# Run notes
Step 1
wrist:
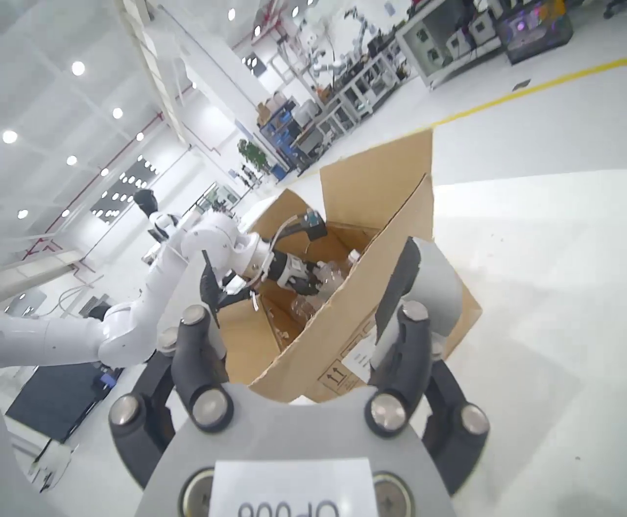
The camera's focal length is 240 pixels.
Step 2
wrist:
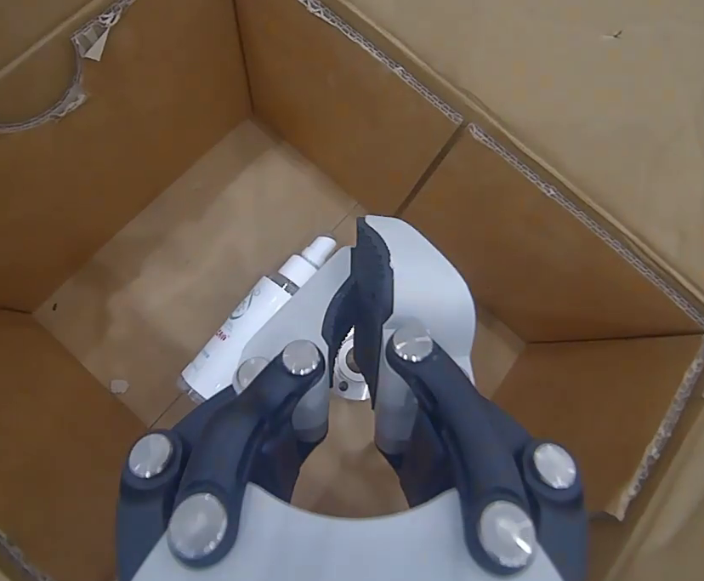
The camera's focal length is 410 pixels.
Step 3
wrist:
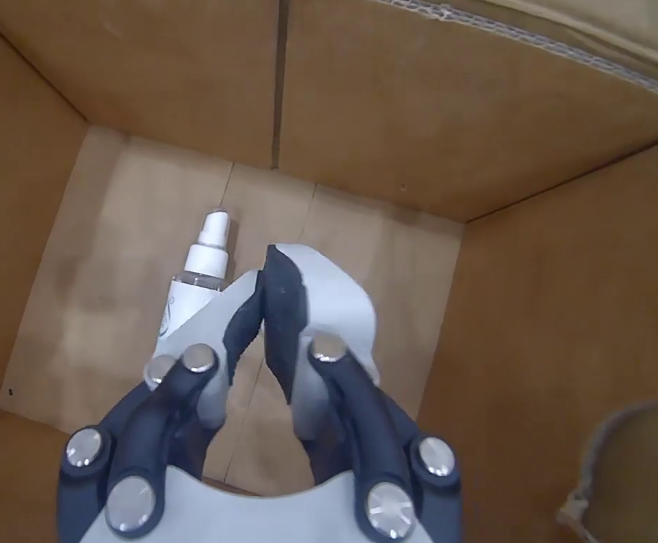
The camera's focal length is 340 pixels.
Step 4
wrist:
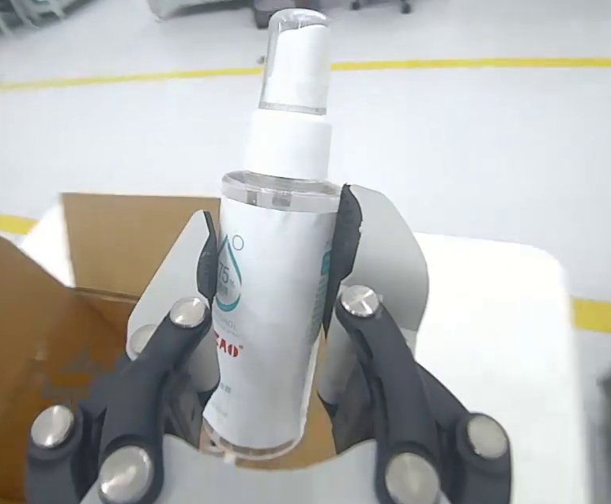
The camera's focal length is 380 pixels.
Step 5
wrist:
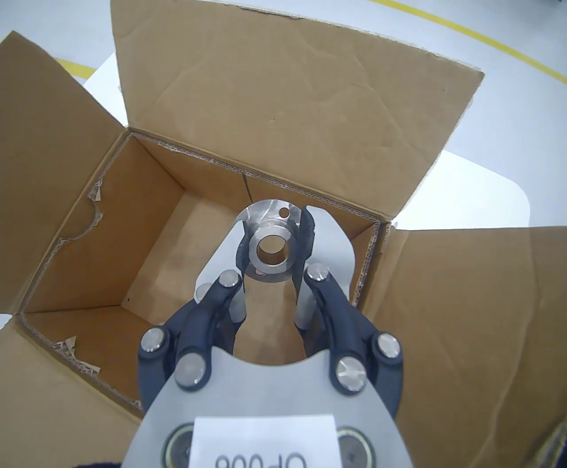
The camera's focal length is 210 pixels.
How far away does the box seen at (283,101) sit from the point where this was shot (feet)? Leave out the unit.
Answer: 0.6
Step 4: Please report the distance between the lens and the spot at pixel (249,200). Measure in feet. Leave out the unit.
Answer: 0.4
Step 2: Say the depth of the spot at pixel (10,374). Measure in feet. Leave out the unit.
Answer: 0.7
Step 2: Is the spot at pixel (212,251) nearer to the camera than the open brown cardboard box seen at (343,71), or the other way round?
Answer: open brown cardboard box seen at (343,71)
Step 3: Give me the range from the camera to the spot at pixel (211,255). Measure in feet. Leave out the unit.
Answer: 0.7
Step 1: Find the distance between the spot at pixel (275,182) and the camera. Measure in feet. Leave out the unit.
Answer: 23.1
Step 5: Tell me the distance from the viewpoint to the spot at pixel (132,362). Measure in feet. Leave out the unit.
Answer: 0.7
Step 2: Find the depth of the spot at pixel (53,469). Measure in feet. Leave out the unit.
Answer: 0.6
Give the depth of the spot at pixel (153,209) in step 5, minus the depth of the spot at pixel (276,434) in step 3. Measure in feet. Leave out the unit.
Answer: 0.3
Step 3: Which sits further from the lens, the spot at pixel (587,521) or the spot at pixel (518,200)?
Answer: spot at pixel (518,200)
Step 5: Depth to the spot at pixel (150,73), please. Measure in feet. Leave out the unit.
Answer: 0.6
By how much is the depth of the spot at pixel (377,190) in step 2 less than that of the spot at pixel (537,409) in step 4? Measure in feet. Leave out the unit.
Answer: 0.5
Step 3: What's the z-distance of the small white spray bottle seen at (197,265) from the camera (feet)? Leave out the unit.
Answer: 0.7
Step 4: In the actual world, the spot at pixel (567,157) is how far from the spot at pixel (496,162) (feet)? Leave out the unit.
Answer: 0.9
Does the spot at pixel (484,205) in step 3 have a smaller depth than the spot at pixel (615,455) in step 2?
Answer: nope
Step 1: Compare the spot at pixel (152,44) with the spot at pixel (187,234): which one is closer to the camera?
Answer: spot at pixel (187,234)
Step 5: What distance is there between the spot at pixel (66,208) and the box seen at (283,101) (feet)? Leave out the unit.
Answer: 0.8
